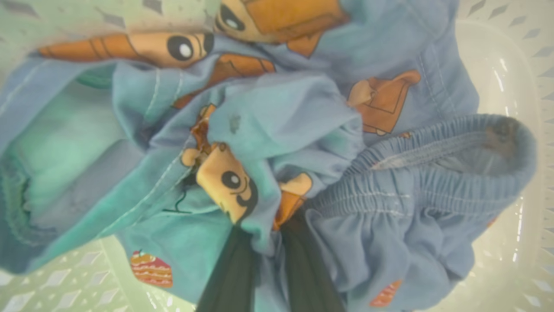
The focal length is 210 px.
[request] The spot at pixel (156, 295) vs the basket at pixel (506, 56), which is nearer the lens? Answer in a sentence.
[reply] Of the basket at pixel (506, 56) and the spot at pixel (156, 295), the one nearer the lens is the basket at pixel (506, 56).
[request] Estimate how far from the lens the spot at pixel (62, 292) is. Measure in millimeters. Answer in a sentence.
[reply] From the lens, the spot at pixel (62, 292) is about 102 millimeters away.
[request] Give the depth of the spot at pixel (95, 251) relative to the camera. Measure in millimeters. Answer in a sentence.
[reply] The spot at pixel (95, 251) sits 121 millimeters from the camera.
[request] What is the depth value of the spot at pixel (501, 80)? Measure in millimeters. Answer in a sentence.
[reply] From the lens, the spot at pixel (501, 80) is about 105 millimeters away.
